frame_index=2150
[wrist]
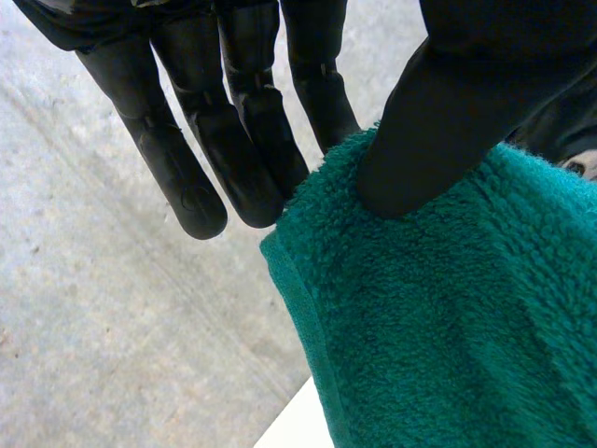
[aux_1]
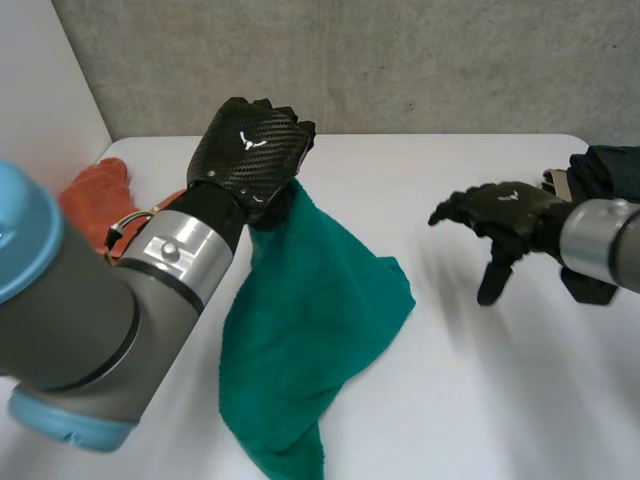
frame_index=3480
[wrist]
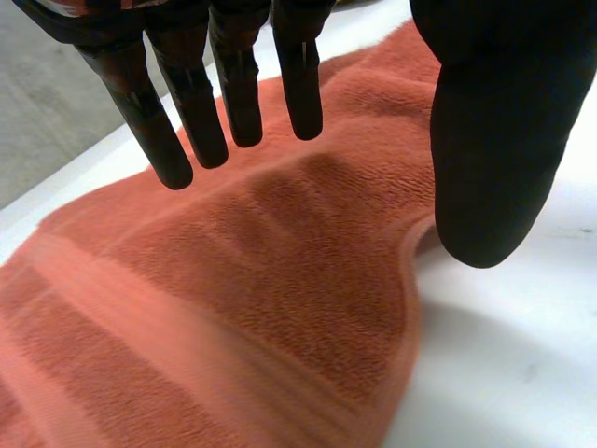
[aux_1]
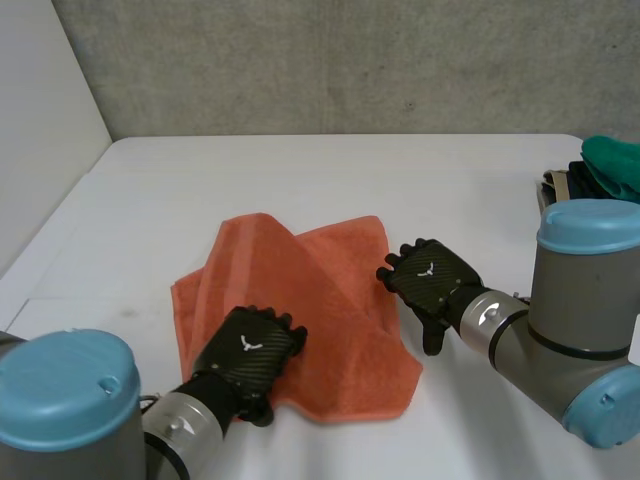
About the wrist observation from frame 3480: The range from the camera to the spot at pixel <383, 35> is 0.424 m.
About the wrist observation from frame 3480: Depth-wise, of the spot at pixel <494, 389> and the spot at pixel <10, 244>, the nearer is the spot at pixel <494, 389>.
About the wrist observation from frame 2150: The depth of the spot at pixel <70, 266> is 0.597 m.
